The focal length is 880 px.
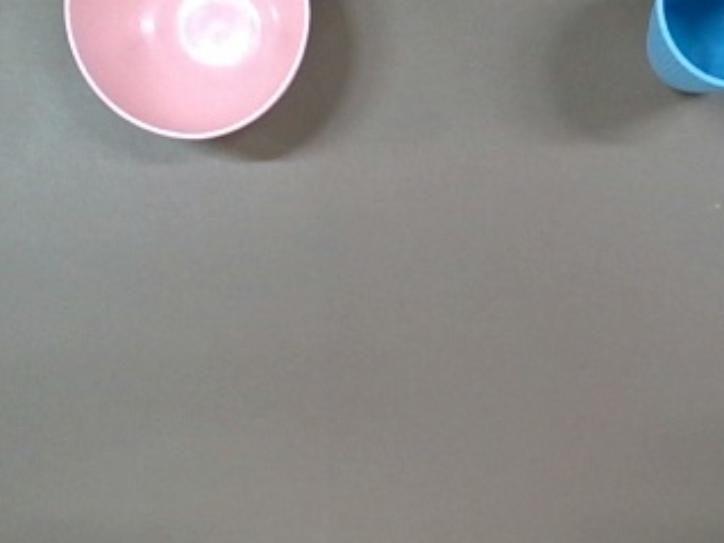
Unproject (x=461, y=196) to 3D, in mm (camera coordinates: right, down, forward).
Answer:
(62, -45, 538)

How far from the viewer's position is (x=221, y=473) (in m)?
0.57

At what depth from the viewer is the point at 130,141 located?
1.857ft

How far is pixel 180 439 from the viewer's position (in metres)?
0.57

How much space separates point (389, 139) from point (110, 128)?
17.3cm

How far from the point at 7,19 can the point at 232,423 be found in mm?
282

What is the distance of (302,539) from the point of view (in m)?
0.56

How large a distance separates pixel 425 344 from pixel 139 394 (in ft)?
0.61

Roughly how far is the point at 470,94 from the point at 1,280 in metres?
0.32

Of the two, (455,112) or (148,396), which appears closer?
(455,112)

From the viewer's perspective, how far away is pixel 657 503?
52.9cm

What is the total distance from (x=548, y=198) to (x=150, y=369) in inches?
10.69

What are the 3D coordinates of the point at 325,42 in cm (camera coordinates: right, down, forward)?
(-2.0, -13.6, 54.5)

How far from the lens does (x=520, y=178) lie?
1.747 feet

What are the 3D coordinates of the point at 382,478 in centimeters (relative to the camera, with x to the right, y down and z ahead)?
(1.3, 13.2, 55.4)

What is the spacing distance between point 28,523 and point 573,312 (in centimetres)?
38.1

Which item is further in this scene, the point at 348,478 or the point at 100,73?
the point at 348,478

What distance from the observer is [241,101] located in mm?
533

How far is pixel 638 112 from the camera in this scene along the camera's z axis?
520 millimetres

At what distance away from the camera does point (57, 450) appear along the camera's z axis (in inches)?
23.00

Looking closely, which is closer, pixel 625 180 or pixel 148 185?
pixel 625 180
